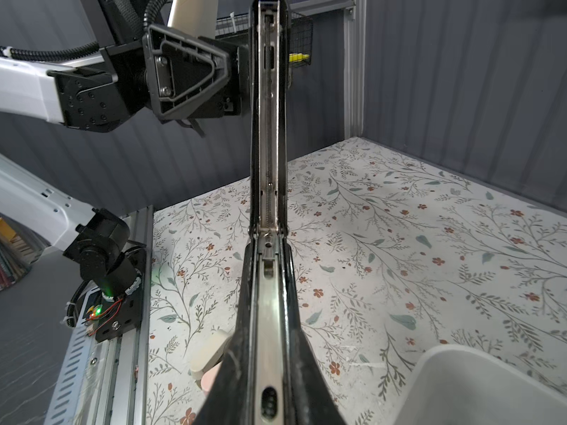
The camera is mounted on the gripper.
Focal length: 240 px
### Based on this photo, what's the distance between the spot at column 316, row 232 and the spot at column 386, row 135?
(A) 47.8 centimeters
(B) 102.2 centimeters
(A)

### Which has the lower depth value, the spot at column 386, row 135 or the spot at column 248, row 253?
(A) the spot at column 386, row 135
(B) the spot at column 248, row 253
(B)

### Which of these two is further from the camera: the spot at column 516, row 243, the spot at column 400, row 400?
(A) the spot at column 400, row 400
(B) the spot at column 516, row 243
(B)

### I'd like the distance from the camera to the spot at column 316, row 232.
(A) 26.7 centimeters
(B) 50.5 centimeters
(B)

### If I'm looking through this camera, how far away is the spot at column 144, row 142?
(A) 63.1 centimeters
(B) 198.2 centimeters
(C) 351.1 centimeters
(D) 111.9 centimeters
(A)

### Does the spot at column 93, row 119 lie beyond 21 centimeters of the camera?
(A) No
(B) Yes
(B)

